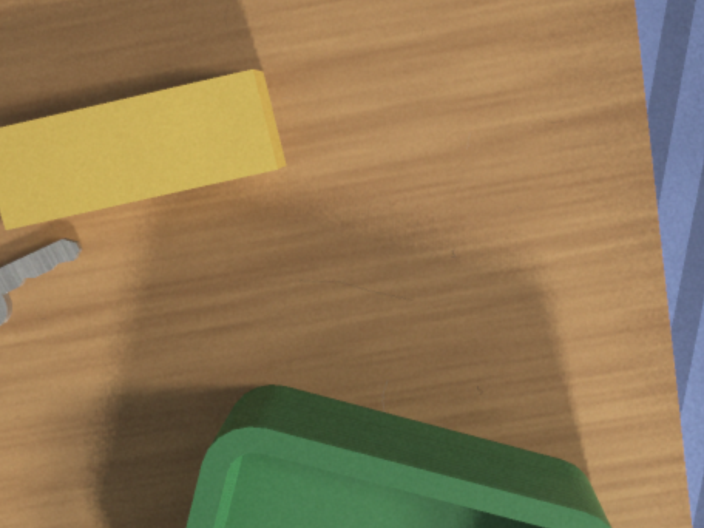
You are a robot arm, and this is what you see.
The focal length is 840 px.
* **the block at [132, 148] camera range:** 0.222 meters.
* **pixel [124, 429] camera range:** 0.254 meters.
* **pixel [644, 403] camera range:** 0.241 meters.
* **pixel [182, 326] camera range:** 0.247 meters.
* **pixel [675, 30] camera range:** 0.222 meters.
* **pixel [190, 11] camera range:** 0.230 meters.
